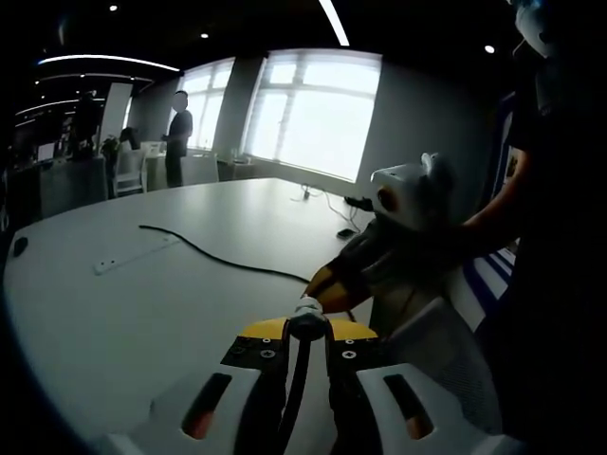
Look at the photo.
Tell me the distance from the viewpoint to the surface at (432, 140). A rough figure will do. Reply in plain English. Approximately 172 cm.
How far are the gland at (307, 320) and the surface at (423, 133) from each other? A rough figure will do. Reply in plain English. They're about 235 cm apart.
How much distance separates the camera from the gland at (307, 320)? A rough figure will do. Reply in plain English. It's 10 cm away.
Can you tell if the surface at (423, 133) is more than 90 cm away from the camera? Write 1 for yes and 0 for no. 1
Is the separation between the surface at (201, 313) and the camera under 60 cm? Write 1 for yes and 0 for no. 1
